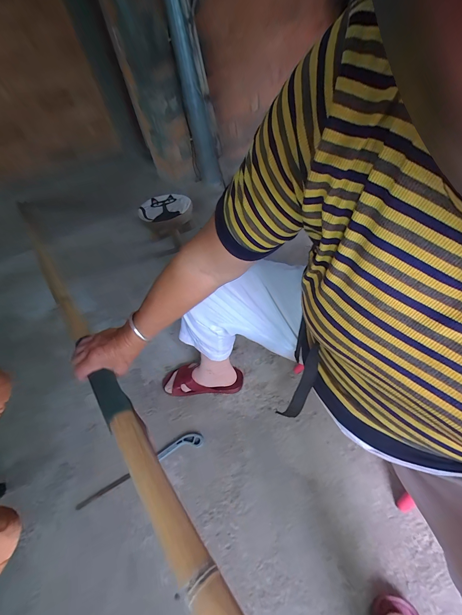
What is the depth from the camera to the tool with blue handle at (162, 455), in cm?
68.2
